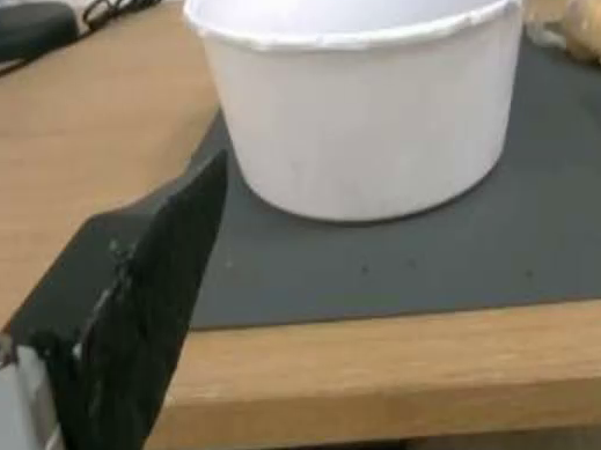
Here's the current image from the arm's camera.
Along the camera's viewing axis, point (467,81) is 0.29 metres out.
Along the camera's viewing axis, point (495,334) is 0.25 metres out.
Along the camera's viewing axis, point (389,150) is 0.30 metres out.
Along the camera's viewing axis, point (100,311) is 0.09 metres out.
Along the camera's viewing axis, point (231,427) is 0.26 metres out.
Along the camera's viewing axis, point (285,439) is 0.26 metres out.
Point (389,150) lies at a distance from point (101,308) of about 0.23 metres.
